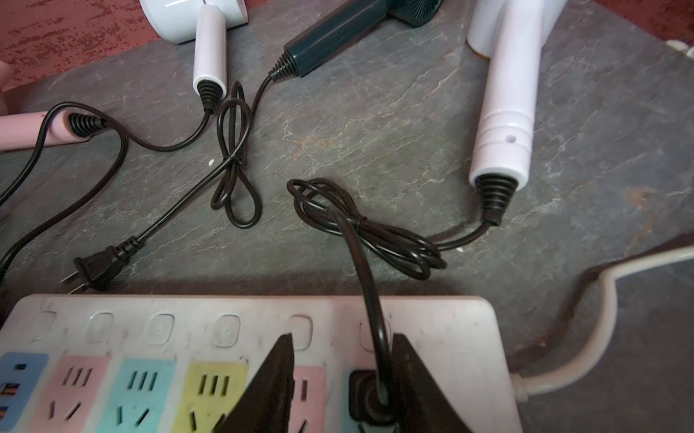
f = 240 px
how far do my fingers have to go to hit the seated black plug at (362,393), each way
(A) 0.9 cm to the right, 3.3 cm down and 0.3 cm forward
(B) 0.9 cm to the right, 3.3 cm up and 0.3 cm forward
(A)
